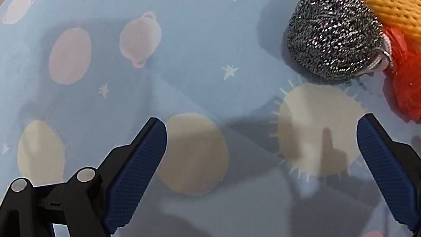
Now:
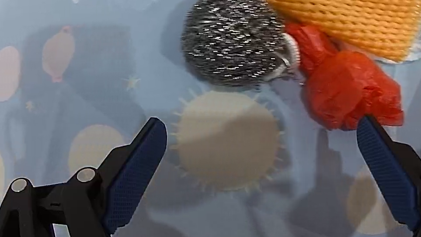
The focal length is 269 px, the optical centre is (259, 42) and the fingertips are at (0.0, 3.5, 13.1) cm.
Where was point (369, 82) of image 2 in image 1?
out of view
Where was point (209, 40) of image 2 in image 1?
[327, 34]
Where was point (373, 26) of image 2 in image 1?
out of view
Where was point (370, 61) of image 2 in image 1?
out of view
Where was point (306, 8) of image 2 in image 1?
[393, 12]
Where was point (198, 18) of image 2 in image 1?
[314, 12]
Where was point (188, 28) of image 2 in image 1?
[303, 21]
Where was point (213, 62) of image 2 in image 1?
[328, 54]
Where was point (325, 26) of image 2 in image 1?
[408, 29]
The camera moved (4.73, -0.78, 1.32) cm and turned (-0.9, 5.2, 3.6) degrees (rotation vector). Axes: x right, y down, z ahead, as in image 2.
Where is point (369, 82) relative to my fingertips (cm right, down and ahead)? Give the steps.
Match in image 1: out of view, so can't triangulate
Estimated depth ≈ 13.8 cm
Right of the camera ≈ 6.0 cm
Down from the camera ≈ 2.2 cm
From the fingertips = (right, down, depth) - fingertips = (6.0, 2.2, 13.8) - (0.0, 3.5, 13.1) = (6.0, -1.3, 0.7) cm
Between the fingers? no
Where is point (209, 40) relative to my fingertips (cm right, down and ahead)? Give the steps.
Match in image 1: (327, 34)
Lens distortion: small
Corrected for the turn = (327, 34) rotated by (0.9, -5.2, -3.6) degrees = (301, 27)
Parallax in x = 301 - 209 = 92 px
Pixels from centre = 301 - 259 = 42 px
Depth = (focal length × move right - pixels from centre × move ahead) / parallax = (269 × 4.73 - 42 × 1.32) / 92 = (1272.37 - 55.44) / 92 = 1216.93 / 92 = 13.2 cm
Right of the camera = (x - centre x) × depth / focal length = (209 - 259) × 13.2 / 269 = -2.5 cm
Down from the camera = (y - centre y) × depth / focal length = (40 - 42) × 13.2 / 269 = -0.1 cm
From the fingertips = (right, down, depth) - fingertips = (-2.5, -0.1, 13.2) - (0.0, 3.5, 13.1) = (-2.5, -3.6, 0.1) cm
Between the fingers? no
